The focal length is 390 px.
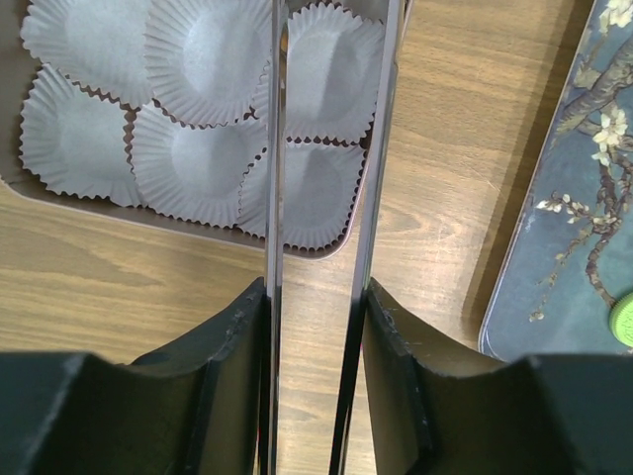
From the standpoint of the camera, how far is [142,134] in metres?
0.215

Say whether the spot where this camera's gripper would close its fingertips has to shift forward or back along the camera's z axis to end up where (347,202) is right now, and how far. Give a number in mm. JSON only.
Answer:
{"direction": "forward", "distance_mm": 75}

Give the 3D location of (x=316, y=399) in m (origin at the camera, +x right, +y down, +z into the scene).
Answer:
(-0.003, 0.123, 0.299)

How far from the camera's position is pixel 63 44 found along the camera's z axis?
7.69 inches

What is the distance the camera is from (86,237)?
0.852 feet

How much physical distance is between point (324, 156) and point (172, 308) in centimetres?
15.2

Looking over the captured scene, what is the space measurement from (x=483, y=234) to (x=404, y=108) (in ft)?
0.331

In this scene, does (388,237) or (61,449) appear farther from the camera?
(388,237)

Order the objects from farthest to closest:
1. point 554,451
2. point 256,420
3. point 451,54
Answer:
point 451,54 > point 256,420 > point 554,451

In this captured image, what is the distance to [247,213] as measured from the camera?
0.751 feet

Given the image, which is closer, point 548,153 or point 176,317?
point 548,153

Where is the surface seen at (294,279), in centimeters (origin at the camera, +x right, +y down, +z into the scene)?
(-1.8, 2.7, 27.1)

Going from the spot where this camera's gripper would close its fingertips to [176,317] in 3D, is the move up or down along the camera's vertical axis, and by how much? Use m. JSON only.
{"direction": "down", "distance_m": 0.038}

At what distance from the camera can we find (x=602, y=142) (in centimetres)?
24.2

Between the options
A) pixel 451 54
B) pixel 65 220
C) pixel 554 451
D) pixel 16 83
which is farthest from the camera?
pixel 65 220

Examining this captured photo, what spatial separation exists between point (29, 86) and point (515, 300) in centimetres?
32.6

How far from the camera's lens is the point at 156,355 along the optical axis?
0.254ft

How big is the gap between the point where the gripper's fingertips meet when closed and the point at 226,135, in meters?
0.115

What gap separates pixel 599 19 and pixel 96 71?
0.930ft

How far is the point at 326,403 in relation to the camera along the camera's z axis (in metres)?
0.300

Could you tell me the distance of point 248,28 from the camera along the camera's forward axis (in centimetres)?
20.1

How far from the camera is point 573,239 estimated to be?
0.260 metres

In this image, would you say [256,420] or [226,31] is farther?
[226,31]

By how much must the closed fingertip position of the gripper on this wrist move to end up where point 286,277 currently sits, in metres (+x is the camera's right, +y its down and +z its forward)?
(-0.022, 0.008, 0.121)

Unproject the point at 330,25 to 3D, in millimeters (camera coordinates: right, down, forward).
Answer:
(6, -118, 211)

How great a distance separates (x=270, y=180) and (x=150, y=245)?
103mm

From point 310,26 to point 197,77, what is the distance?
67mm
